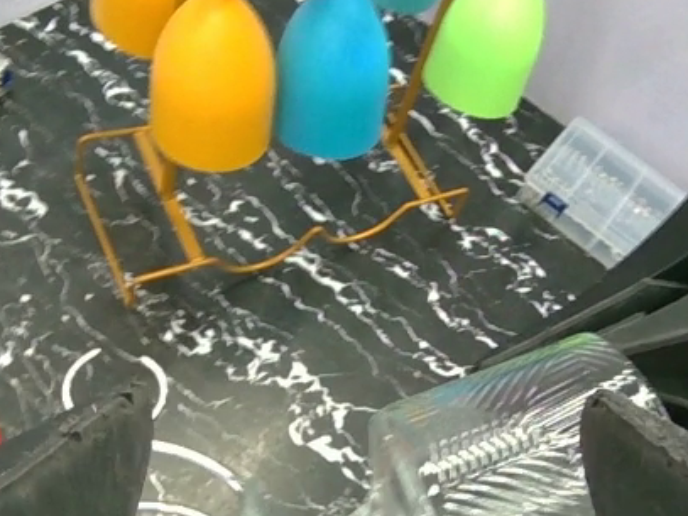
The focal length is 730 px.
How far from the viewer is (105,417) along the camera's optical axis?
127 mm

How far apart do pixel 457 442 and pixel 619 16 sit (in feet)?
2.37

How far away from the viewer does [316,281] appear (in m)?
0.68

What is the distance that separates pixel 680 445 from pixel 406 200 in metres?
0.67

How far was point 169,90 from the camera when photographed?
0.46 m

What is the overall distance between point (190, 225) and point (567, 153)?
0.42m

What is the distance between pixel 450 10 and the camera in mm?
563

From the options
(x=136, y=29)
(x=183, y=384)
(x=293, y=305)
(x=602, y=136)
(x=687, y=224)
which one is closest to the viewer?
(x=687, y=224)

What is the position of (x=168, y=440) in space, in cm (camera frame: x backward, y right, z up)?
(-56.4, -13.6, -14.2)

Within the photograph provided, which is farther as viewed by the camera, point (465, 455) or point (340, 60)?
point (340, 60)

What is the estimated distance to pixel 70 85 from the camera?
0.74 metres

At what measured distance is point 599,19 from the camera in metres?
0.80

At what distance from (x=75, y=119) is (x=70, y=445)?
0.66m

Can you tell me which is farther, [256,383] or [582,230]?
[582,230]

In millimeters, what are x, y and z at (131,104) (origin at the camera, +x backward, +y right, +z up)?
(-745, -210, 151)

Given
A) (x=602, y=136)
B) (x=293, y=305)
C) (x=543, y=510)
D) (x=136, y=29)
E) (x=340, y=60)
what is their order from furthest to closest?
(x=602, y=136), (x=293, y=305), (x=136, y=29), (x=340, y=60), (x=543, y=510)

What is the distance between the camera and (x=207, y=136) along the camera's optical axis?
472 mm

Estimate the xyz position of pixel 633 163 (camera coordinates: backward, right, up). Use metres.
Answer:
(-0.836, 0.333, 0.108)

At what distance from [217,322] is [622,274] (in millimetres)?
445

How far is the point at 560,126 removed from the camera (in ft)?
2.96

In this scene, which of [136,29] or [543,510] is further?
[136,29]

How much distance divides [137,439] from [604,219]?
0.71 meters

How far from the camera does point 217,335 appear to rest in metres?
0.62
